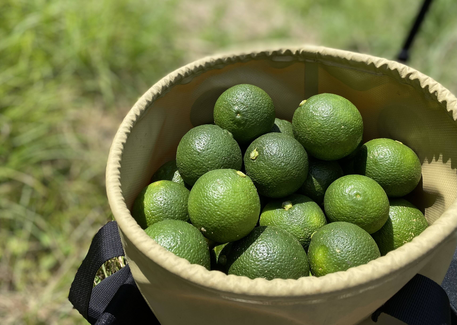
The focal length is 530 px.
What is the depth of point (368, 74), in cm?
50.5
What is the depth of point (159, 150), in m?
0.533
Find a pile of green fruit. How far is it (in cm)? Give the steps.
Pixel: (282, 189)
Opposite edges: (136, 199), (417, 183)
Apparent size = √((417 − 136)² + (199 − 183)²) = 281 px
True size ≈ 25.3 cm
Depth = focal length × true size / apparent size = 530 × 25.3 / 281 = 47.7 cm
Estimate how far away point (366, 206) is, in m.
0.452
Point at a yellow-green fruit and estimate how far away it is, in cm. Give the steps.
Pixel: (268, 255)
Opposite edges: (222, 249), (306, 257)
Apparent size = √((306 − 222)² + (257 − 249)²) = 84 px
True size ≈ 6.9 cm
Depth = focal length × true size / apparent size = 530 × 6.9 / 84 = 43.5 cm
